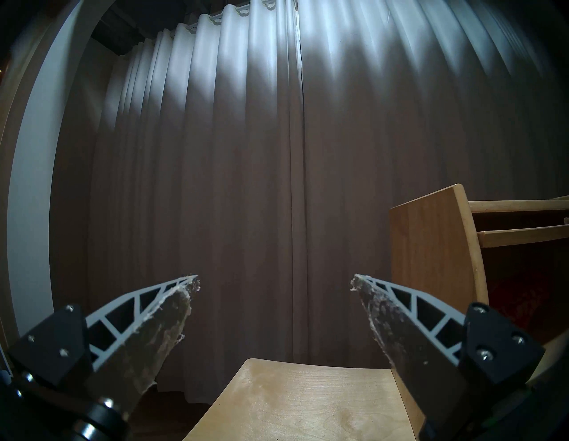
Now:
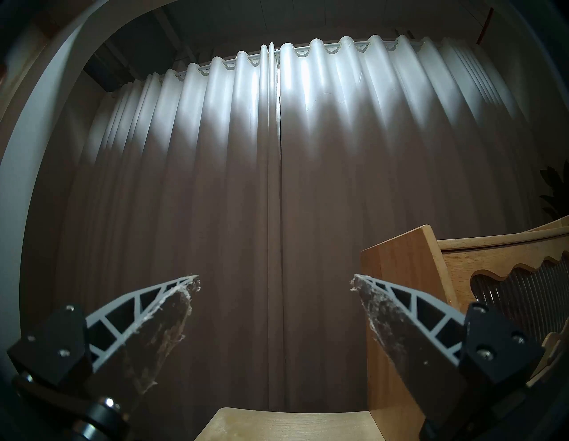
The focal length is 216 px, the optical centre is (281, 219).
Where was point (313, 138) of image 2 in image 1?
[339, 84]
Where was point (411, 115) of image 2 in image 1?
[445, 60]
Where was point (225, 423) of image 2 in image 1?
[251, 374]
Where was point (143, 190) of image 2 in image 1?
[165, 151]
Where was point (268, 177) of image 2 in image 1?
[290, 129]
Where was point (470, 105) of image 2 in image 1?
[502, 53]
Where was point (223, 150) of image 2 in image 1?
[241, 102]
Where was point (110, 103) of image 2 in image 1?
[122, 66]
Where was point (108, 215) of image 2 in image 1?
[133, 178]
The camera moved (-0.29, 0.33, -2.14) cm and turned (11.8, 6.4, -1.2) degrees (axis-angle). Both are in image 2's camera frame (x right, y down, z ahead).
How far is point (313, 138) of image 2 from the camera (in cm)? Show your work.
Same point in image 1: (339, 84)
Lens distortion: too large to triangulate
Depth by eye ≈ 137.4 cm
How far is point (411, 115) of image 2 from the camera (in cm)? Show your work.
Same point in image 1: (445, 60)
Lens distortion: too large to triangulate
Depth by eye ≈ 132.3 cm
